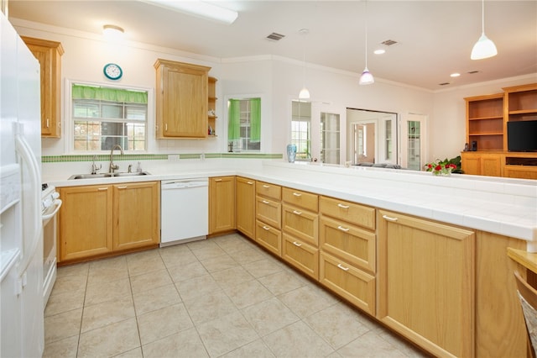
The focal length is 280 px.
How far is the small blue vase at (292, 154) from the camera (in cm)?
400.4
